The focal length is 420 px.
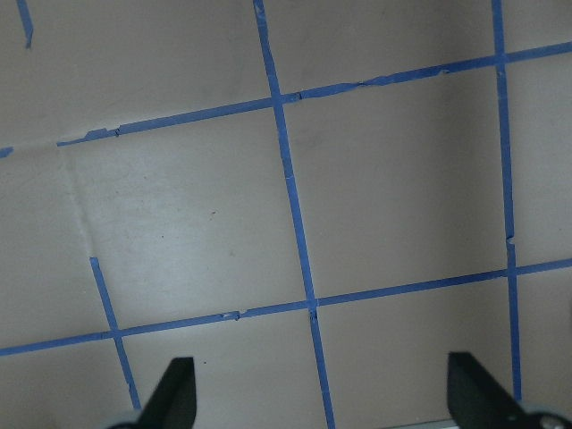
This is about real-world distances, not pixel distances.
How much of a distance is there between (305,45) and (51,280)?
15.95 inches

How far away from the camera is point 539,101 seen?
1.458 feet

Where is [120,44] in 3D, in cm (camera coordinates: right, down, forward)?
(-17.7, -18.0, 43.9)

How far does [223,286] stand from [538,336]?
1.283ft

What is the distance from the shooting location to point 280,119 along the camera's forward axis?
0.454m

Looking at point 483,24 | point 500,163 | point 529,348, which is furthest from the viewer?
point 529,348

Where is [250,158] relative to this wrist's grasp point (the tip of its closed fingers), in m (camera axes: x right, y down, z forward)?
(-0.053, -0.120, 0.305)

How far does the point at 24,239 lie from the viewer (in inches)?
19.38

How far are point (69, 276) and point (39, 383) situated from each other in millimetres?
162

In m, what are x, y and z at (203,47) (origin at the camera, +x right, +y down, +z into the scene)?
(-0.089, -0.176, 0.438)

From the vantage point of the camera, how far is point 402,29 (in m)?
0.430

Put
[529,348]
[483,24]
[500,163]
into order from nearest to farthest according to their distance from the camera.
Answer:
1. [483,24]
2. [500,163]
3. [529,348]

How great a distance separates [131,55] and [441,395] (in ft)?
1.800

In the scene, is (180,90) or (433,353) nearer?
(180,90)

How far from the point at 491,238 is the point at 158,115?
1.318 ft

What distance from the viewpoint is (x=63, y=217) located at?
48.5 centimetres

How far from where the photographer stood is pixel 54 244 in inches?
19.41

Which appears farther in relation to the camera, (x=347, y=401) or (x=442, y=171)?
(x=347, y=401)

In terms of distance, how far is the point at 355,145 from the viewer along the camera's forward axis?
0.459 m

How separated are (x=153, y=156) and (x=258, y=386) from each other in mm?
315

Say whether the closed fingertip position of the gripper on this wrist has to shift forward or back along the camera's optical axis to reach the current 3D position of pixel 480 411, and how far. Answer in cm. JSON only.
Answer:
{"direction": "back", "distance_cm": 4.0}

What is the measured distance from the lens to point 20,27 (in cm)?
43.7

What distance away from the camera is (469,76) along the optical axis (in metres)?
0.440

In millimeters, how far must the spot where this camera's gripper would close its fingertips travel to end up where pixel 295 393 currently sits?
413

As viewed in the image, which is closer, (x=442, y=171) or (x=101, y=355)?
(x=442, y=171)

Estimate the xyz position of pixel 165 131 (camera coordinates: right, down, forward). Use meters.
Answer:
(-0.135, -0.092, 0.460)

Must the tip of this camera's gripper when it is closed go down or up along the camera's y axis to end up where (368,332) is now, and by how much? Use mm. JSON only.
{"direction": "down", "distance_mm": 88}
